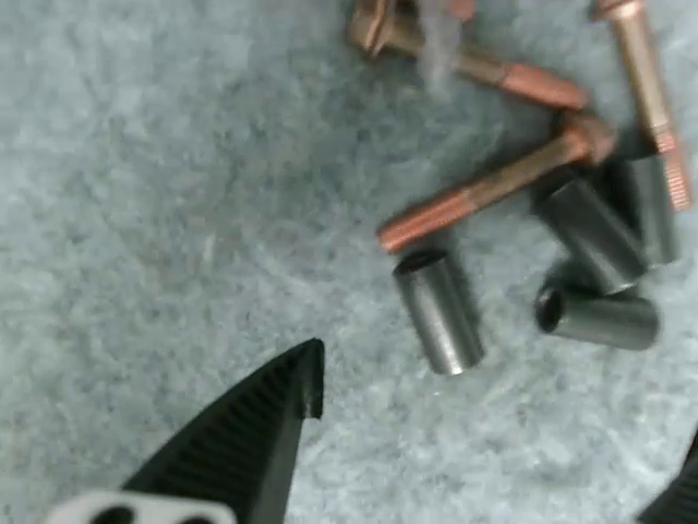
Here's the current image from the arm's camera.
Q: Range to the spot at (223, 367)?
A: 147 millimetres
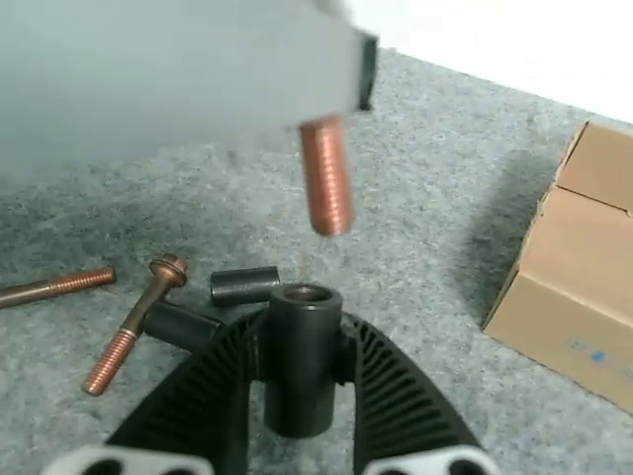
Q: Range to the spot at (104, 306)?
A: 225 millimetres
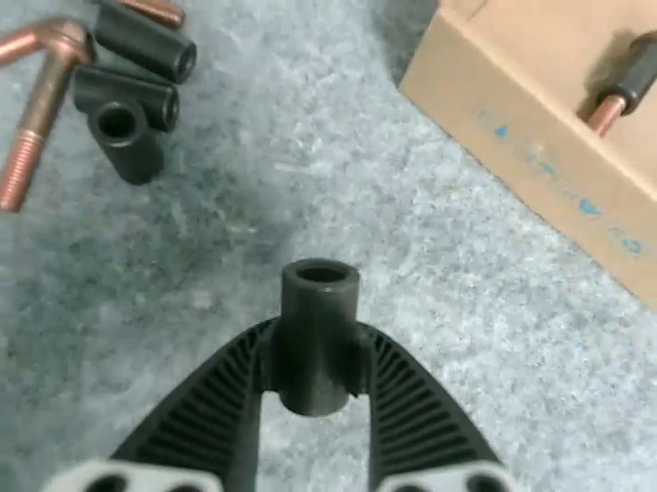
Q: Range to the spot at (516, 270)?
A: 197 millimetres
